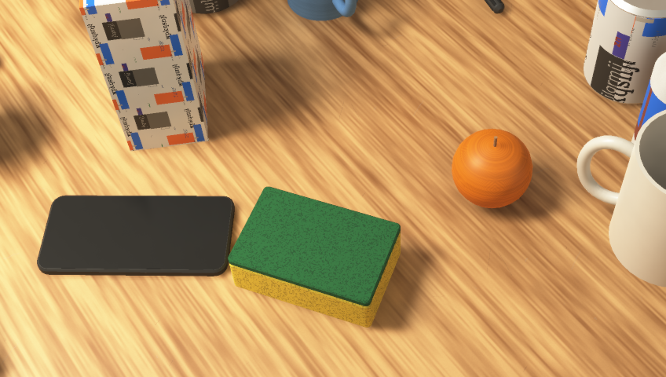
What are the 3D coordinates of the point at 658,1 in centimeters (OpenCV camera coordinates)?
(25.3, -14.5, 76.9)

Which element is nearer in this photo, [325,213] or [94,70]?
[325,213]

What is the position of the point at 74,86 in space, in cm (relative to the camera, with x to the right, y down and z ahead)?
(-23.5, -9.3, 90.0)

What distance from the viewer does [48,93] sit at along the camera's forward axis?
2.945 ft

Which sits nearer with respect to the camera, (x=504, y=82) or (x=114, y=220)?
(x=114, y=220)

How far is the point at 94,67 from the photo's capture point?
2.997 feet

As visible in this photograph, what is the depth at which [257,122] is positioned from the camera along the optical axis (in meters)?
0.863

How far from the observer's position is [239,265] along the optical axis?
735mm

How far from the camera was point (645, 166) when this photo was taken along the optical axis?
0.756 m

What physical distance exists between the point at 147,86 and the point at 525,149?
0.992ft

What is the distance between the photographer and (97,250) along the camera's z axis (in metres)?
0.784

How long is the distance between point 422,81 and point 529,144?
115mm

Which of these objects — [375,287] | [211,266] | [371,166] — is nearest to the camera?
[375,287]

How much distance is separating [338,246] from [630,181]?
0.706 feet

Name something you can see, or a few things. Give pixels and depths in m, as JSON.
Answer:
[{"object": "sponge", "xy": [316, 255], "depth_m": 0.734}]

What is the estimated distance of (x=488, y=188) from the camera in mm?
758

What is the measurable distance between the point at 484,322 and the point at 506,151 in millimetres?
131

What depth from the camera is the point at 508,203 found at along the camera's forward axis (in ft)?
2.538
